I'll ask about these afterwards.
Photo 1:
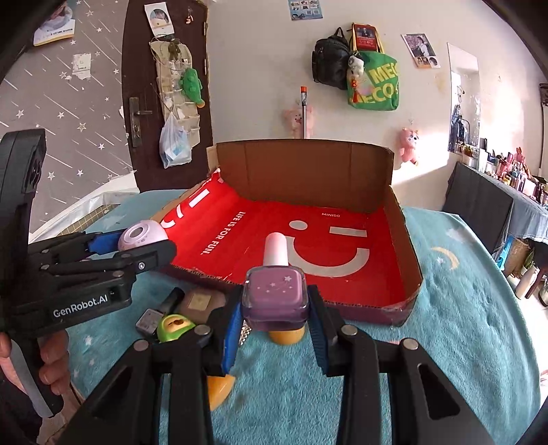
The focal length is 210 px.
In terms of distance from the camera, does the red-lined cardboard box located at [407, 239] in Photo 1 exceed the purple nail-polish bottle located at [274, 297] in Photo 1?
Yep
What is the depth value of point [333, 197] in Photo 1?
About 0.400 m
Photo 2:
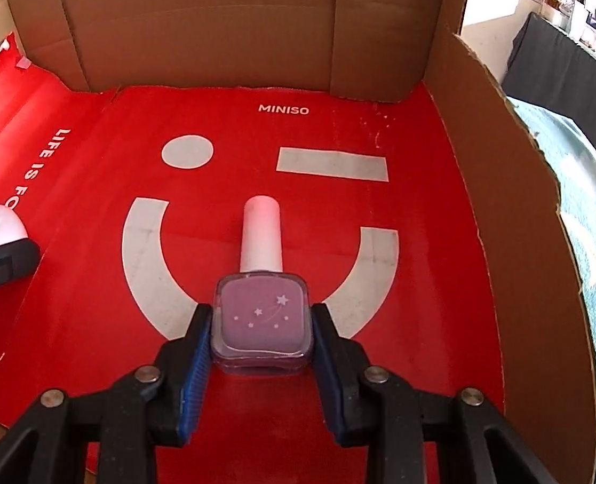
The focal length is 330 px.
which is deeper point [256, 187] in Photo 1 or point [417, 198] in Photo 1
Point [417, 198] in Photo 1
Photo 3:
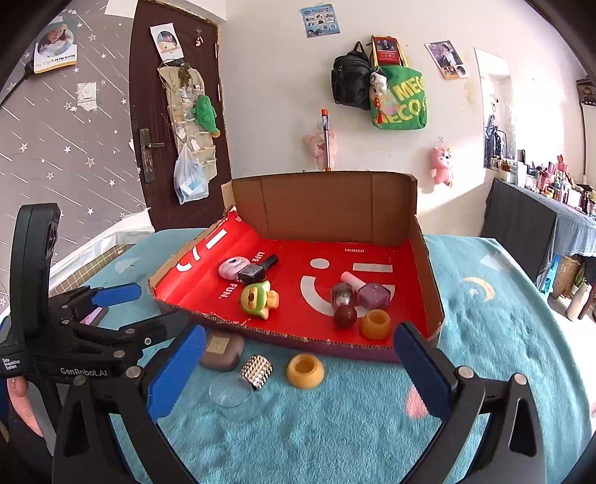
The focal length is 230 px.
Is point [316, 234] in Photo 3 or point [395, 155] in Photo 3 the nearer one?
Point [316, 234] in Photo 3
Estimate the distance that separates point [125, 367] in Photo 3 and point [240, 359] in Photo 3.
About 0.161 m
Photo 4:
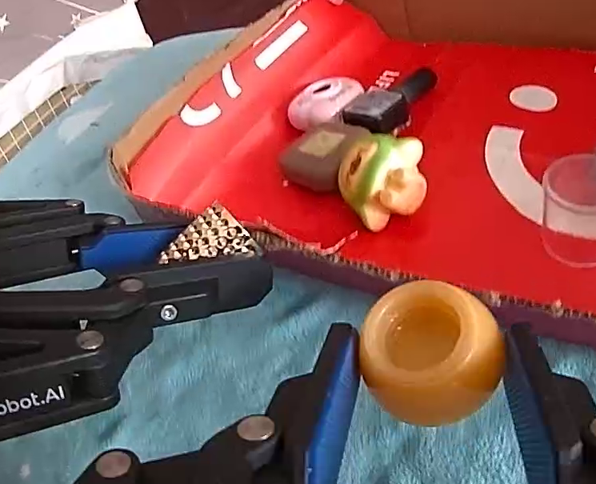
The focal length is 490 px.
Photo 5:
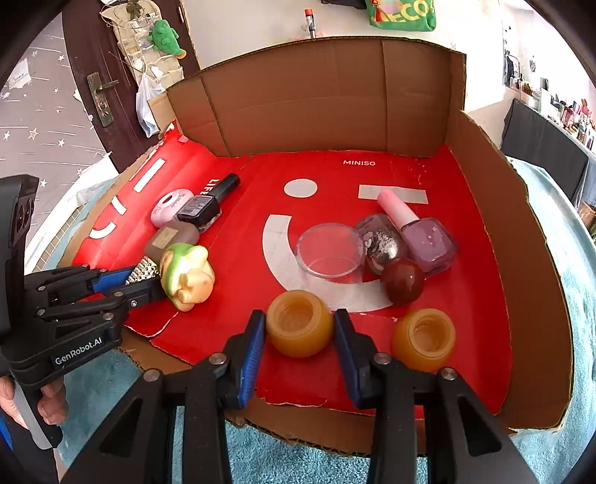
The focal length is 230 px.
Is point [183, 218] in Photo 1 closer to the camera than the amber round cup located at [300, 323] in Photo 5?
Nope
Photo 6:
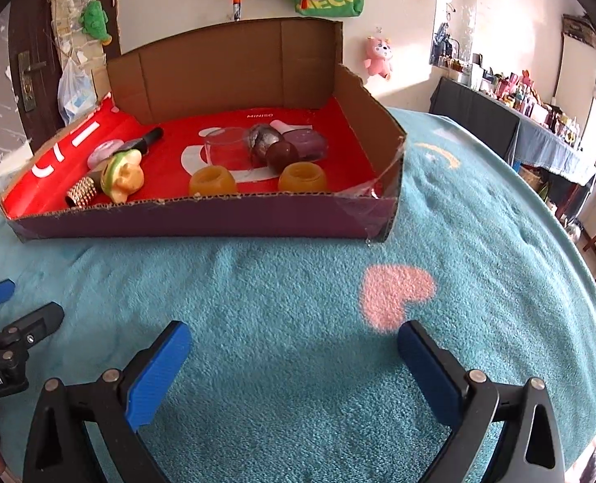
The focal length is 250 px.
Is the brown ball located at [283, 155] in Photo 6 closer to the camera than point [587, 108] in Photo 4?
Yep
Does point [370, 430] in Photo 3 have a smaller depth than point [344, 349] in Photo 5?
Nope
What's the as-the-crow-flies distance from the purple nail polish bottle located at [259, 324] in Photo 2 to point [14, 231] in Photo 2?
About 0.139 m
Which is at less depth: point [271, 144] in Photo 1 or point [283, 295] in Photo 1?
Point [283, 295] in Photo 1
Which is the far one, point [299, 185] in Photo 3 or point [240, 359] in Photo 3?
Point [299, 185] in Photo 3
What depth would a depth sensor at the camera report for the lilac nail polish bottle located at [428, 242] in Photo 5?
About 0.127 m
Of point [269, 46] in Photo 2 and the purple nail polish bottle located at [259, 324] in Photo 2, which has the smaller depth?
The purple nail polish bottle located at [259, 324] in Photo 2
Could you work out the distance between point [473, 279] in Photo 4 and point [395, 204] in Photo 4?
About 0.050 m
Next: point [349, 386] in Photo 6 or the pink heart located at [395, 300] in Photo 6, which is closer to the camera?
Point [349, 386] in Photo 6
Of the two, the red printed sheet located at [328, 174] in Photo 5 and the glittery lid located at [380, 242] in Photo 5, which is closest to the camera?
The glittery lid
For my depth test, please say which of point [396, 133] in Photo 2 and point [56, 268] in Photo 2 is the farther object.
Point [396, 133] in Photo 2
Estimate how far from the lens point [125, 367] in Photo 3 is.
About 0.081 m
